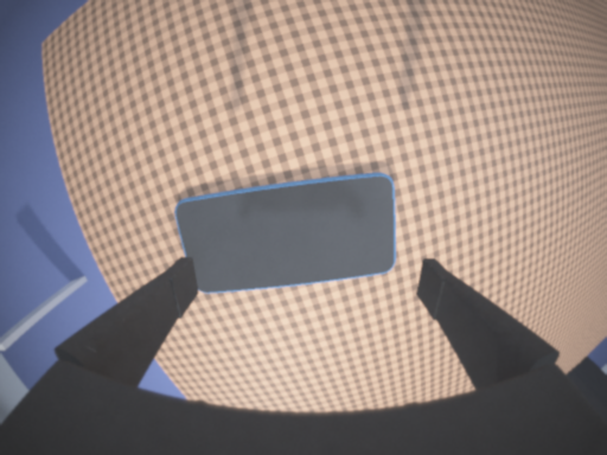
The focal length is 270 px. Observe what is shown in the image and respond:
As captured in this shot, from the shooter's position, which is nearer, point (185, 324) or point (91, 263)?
point (185, 324)

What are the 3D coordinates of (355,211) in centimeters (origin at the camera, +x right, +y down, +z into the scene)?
(3.5, -1.1, 17.7)

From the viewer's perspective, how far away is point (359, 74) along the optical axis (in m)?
0.16

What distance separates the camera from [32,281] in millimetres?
1209

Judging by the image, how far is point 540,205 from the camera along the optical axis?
0.613 feet

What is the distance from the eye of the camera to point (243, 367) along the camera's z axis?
0.747ft

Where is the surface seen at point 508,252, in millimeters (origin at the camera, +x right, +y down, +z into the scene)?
(195, 24, 200)

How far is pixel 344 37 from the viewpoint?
14.9 centimetres

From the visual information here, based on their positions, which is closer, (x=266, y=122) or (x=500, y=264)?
(x=266, y=122)

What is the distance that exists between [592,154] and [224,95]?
0.40 meters

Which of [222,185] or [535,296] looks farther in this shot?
[535,296]

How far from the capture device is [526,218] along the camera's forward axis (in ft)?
0.62

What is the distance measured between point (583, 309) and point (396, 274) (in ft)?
1.28

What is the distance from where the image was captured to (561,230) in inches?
7.70

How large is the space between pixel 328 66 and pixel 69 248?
173.1cm

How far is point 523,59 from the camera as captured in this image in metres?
0.15

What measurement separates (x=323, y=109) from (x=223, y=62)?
7.8 cm
